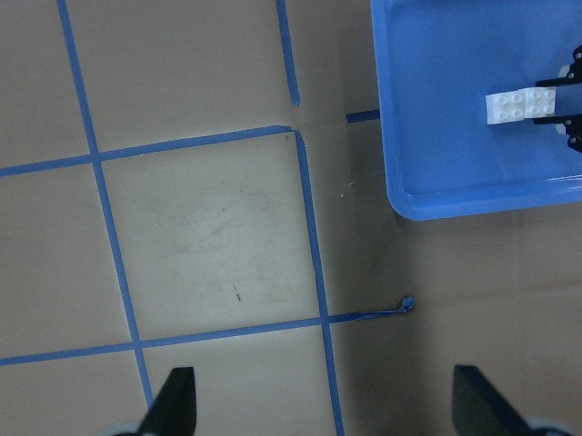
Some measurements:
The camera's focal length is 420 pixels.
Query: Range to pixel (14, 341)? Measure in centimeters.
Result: That's 54 cm.
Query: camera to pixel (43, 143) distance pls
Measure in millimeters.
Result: Somewhere near 493 mm.
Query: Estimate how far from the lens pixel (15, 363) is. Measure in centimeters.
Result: 54 cm or so.
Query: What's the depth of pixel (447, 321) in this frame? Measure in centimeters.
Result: Looks like 52 cm.
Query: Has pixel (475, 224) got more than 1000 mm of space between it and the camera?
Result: no
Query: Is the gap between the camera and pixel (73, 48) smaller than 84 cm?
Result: yes
